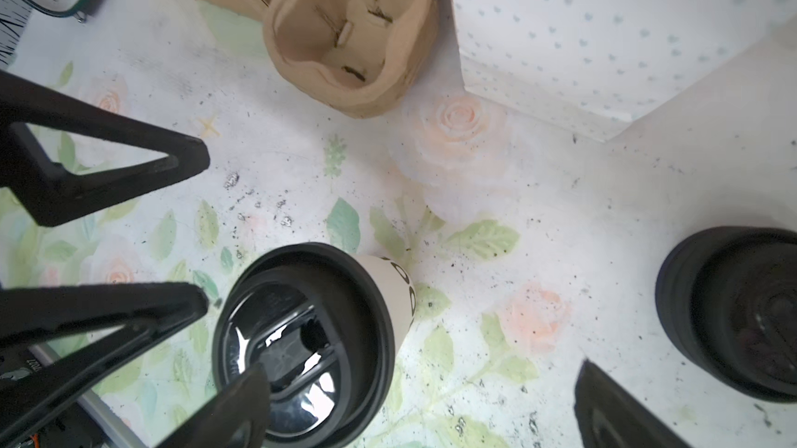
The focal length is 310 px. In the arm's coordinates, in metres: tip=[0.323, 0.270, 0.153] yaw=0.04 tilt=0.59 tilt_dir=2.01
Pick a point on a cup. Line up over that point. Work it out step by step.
Cup: at (317, 316)
Spot straight below the gripper: (466, 288)
Error right in the image ≈ -0.048 m
Error up in the image ≈ 0.010 m, after correcting for the viewing angle (in raw pixels, the point is below the landing spot)
Image right, in the arm's axes = (cos(yaw), sin(yaw)) = (cos(0.04), sin(0.04)) = (0.999, 0.040)
Image up, in the arm's axes = (-sin(yaw), cos(yaw)) = (-0.040, 0.999)
Move = error right × image right + error up × image up = -0.048 × (0.999, 0.040) + 0.010 × (-0.040, 0.999) = (-0.048, 0.008) m
New position = tip + move = (0.323, 0.270) + (-0.048, 0.008) = (0.275, 0.278) m
Length of the move = √((-0.048)² + 0.008²) = 0.049 m
Lined up before the move (within 0.02 m)? 0.049 ≥ 0.02, so no
